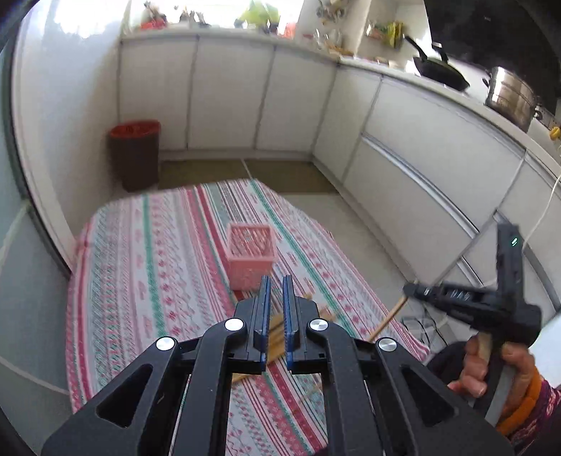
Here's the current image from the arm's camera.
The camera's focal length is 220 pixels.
Q: I'd like the distance from the camera to the patterned tablecloth at (142, 288). Give it in metres.
A: 0.328
Q: Range to the point at (336, 407) in metres?
A: 0.043
Q: closer one? the point at (168, 194) / the point at (227, 103)
A: point at (168, 194)
